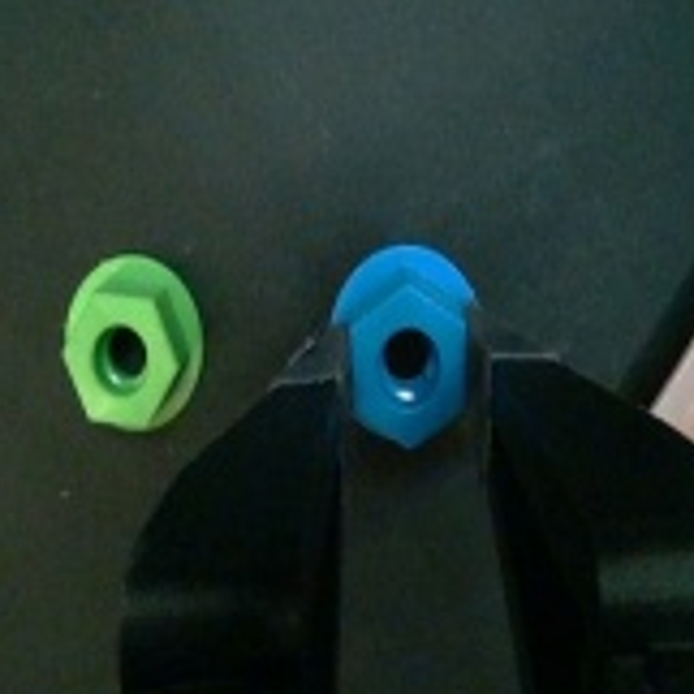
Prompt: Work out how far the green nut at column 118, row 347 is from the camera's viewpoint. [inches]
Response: 6.8 in

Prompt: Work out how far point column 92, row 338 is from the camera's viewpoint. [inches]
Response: 6.4 in

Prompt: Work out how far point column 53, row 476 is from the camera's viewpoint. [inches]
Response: 7.1 in

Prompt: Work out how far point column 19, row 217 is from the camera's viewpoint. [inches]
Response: 6.7 in

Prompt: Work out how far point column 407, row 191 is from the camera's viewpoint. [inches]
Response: 6.7 in

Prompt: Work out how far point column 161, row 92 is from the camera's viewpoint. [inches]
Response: 6.5 in

